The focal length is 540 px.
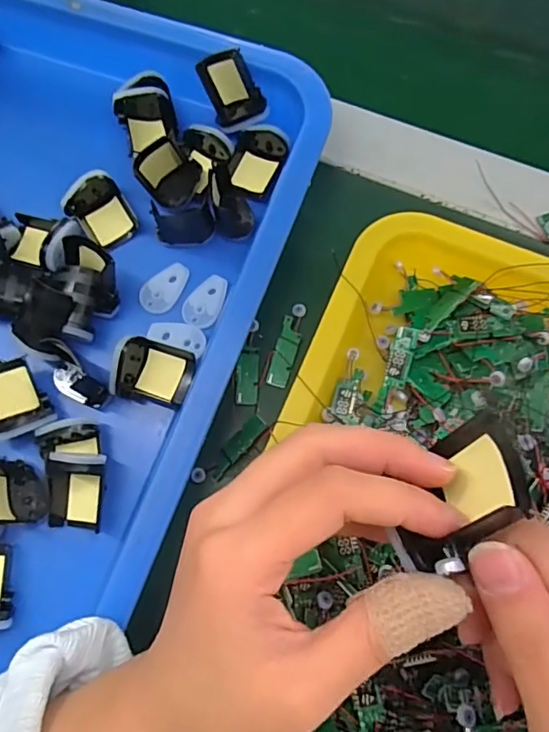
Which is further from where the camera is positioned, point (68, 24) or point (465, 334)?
point (68, 24)

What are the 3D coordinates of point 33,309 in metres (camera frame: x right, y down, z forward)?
(-0.140, -0.033, 0.312)

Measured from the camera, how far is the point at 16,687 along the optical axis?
7.86 inches

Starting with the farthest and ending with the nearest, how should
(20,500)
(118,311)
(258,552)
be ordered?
(118,311), (20,500), (258,552)

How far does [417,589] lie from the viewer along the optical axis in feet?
0.484

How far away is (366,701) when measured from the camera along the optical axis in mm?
240

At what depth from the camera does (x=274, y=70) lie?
329 mm

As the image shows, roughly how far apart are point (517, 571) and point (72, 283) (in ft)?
0.896

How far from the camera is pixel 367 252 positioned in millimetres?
305

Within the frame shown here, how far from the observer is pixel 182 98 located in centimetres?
35.6

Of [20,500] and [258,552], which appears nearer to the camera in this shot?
[258,552]

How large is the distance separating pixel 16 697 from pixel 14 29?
0.404 meters

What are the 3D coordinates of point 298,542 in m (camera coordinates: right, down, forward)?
(0.007, 0.049, 0.149)

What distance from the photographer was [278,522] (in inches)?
5.81

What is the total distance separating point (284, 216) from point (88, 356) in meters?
0.143

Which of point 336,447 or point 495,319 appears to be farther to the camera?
point 495,319

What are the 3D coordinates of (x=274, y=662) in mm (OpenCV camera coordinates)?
(0, 82, 149)

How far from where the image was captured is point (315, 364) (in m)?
0.292

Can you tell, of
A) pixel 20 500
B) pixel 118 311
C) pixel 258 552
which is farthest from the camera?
pixel 118 311

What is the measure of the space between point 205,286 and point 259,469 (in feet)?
0.608

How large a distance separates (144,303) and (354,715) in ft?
0.795

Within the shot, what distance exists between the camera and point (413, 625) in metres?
0.147

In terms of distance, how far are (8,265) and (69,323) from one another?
0.060 m
